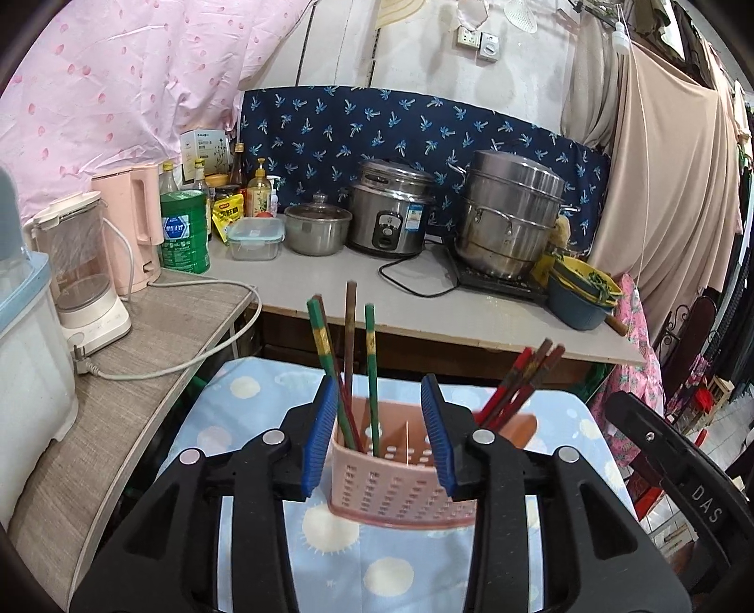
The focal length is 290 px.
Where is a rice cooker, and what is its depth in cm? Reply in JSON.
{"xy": [391, 196], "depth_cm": 71.9}
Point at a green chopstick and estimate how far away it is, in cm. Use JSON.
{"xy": [372, 360], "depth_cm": 22.7}
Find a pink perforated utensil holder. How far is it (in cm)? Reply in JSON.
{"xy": [391, 490], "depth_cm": 20.9}
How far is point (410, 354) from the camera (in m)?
0.679
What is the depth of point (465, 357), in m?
0.683
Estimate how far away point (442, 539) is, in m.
0.238
